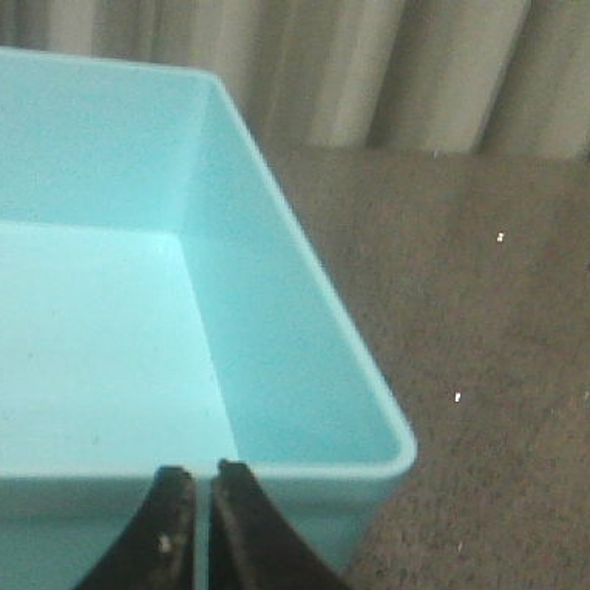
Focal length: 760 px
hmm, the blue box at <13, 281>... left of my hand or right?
Left
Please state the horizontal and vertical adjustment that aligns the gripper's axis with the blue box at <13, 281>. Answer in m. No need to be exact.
Left 0.10 m, down 0.04 m
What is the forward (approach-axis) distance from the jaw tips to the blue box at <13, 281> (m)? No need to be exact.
0.30 m
